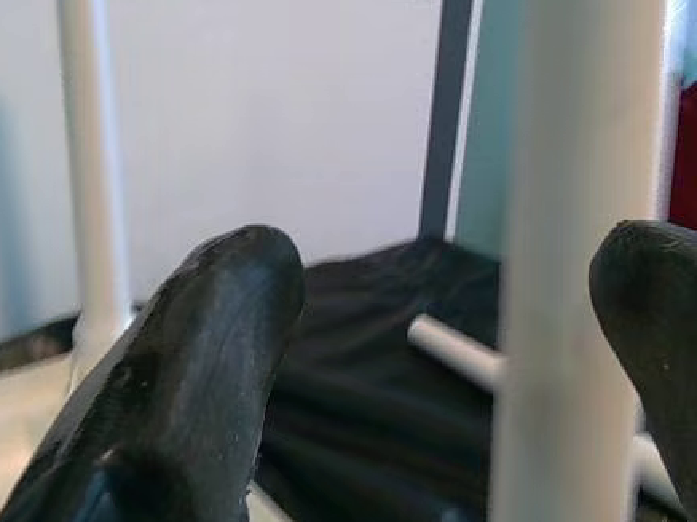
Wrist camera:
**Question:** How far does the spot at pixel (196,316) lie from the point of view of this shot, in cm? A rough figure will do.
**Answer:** It's about 7 cm away.

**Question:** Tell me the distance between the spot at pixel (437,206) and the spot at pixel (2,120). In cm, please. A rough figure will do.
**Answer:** It's about 61 cm.

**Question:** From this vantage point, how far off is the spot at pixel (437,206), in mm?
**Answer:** About 997 mm.

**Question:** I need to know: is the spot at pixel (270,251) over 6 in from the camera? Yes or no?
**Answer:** No.

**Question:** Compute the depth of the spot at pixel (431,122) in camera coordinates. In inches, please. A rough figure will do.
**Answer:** Close to 37 in.

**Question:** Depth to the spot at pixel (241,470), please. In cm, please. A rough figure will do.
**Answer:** Maybe 8 cm.

